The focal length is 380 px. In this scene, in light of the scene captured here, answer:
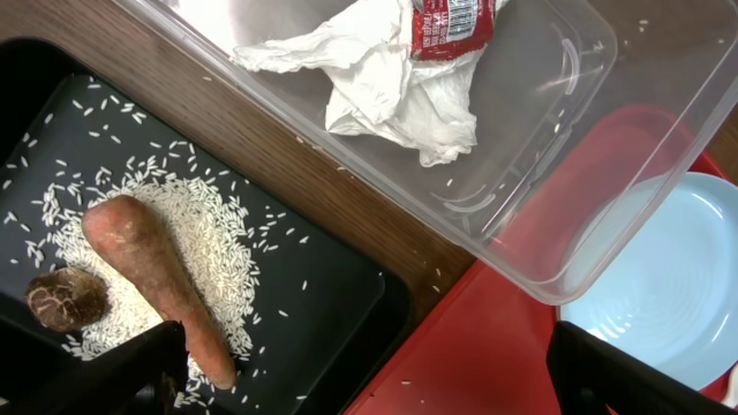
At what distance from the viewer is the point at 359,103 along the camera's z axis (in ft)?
0.707

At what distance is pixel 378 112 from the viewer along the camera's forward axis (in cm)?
21.6

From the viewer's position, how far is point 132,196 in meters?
0.242

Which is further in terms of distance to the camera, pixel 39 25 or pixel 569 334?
pixel 39 25

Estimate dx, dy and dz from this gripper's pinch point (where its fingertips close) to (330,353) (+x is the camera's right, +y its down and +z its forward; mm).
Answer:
(-28, 74, 184)

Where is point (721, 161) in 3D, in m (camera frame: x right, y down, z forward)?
(0.286, -0.038, 0.301)

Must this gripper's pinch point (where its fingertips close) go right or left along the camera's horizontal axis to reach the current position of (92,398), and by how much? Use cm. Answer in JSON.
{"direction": "left", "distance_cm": 4.7}

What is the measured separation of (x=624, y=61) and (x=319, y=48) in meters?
0.230

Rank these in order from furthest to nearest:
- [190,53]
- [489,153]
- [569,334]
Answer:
[489,153]
[190,53]
[569,334]

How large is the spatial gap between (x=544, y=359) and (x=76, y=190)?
36.5 centimetres

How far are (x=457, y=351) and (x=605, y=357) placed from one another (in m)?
0.237

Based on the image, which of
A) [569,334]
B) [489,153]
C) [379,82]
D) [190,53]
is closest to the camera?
[569,334]

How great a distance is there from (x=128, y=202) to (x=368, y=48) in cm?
16.7

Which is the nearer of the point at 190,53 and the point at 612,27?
the point at 190,53

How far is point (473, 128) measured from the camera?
0.795 feet

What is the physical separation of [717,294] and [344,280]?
316 mm

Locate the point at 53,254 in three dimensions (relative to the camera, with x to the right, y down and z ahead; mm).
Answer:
(-205, 29, 241)

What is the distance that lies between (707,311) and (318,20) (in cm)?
39.0

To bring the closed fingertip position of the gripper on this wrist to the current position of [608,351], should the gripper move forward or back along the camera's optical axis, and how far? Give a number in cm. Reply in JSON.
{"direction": "back", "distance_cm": 2.0}

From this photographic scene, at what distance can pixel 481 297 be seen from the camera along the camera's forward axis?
29.0 centimetres

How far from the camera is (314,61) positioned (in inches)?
8.13

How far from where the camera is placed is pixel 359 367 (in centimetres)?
28.3

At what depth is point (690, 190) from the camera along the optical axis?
0.966ft

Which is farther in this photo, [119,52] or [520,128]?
[520,128]

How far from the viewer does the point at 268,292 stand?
26.6cm

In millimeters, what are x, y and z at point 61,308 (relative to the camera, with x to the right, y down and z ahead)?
(-183, 59, 220)

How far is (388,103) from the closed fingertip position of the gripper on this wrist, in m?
0.153
